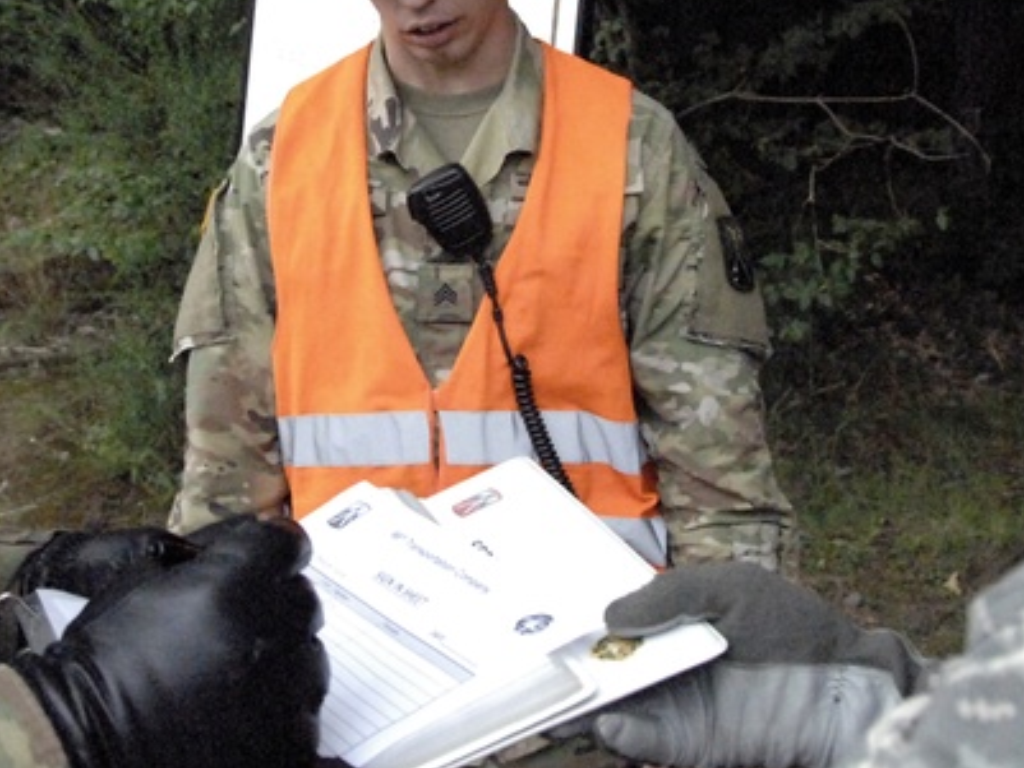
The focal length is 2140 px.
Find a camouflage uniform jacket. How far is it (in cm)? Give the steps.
Position in the image: (657, 315)
Edge pixels: (187, 289), (764, 340)
Span in pixels = √((764 - 187)² + (340 - 289)²) = 579 px
Physical span ≈ 43.0 cm
Depth = focal length · physical span / span in pixels = 2140 · 43.0 / 579 = 158.9 cm
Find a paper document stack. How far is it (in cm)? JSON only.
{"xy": [417, 662], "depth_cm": 113.7}
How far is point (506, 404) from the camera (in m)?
1.55
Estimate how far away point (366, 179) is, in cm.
160.4
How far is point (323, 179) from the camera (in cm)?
161.1
